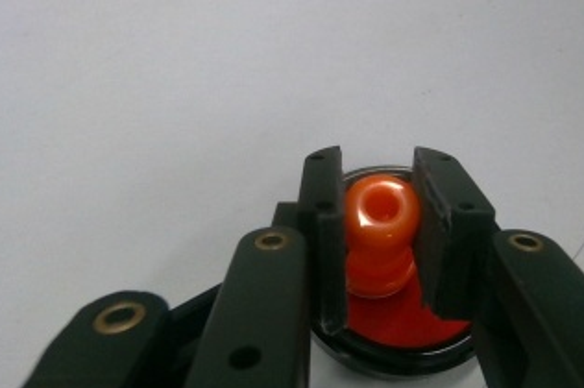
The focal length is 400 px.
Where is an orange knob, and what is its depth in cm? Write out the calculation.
Pixel: (383, 207)
Endpoints: (382, 174), (382, 296)
Apparent span = 296 − 174 = 122 px
Actual span ≈ 3.1 cm
Distance = focal length × actual span / apparent span = 400 × 3.1 / 122 = 10.2 cm
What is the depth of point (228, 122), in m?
0.157
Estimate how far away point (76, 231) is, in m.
0.128
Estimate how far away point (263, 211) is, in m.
0.138
